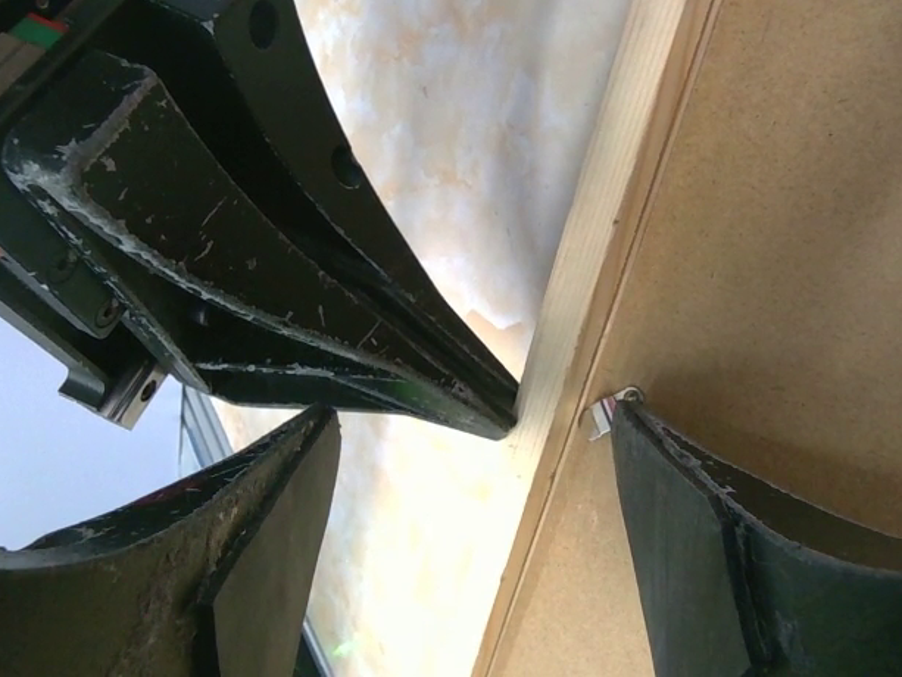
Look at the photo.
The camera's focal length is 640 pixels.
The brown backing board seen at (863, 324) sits 3.2 inches from the gripper's fingertips.
